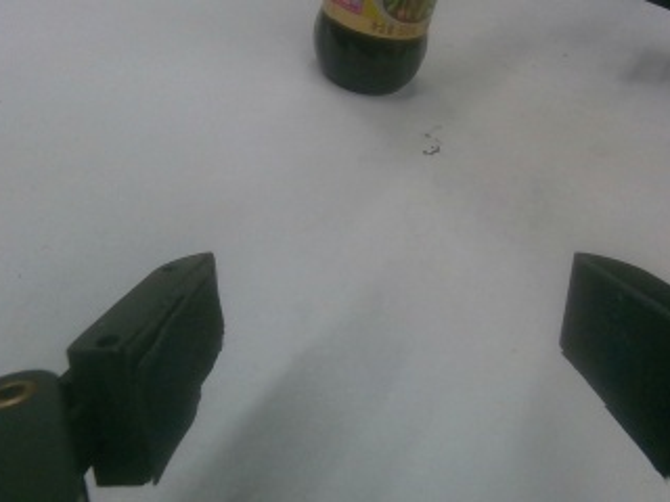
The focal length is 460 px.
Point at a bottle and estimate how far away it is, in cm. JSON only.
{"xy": [371, 47], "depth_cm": 23.7}
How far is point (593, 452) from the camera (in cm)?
15.1
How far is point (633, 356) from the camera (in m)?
0.077
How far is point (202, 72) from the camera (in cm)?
25.2
